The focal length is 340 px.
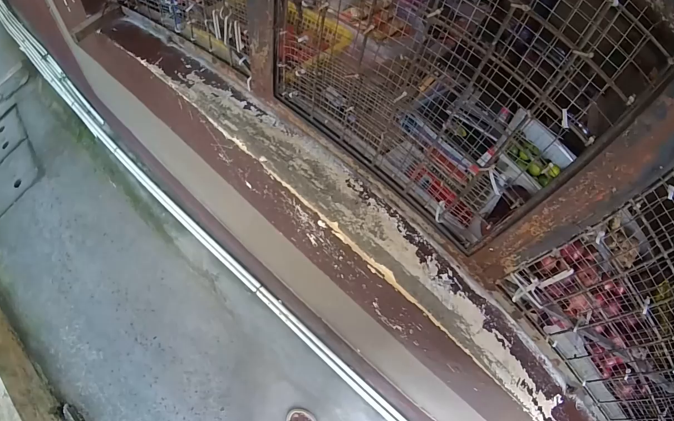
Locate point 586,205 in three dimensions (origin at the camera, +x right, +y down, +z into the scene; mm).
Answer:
(219, -12, 242)

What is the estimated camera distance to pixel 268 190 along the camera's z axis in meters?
0.52

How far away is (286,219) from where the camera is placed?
0.56 m

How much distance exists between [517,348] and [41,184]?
7.696ft

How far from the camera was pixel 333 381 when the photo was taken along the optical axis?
1188 mm

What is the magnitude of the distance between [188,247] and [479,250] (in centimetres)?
125.8

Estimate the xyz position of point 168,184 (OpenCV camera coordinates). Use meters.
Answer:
(-0.741, -0.134, 1.393)

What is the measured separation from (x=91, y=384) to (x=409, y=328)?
4.828ft

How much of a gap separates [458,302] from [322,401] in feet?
3.39

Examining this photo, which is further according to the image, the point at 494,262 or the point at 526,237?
the point at 494,262

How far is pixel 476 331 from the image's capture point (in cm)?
40.5

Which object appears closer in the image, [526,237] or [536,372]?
[526,237]

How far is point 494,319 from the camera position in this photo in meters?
0.41

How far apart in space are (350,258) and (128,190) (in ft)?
4.71

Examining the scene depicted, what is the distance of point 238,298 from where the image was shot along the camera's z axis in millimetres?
1292

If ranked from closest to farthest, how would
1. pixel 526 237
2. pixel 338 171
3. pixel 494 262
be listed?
pixel 526 237 < pixel 494 262 < pixel 338 171

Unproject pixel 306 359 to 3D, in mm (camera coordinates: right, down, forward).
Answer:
(-110, 574, 1228)

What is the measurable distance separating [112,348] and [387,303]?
136.5cm

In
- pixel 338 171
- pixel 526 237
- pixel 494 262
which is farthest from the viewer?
pixel 338 171

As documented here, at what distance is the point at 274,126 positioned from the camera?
493mm

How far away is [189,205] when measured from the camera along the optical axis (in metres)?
1.37

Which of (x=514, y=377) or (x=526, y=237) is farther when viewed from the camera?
(x=514, y=377)

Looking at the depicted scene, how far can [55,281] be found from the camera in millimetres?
1272
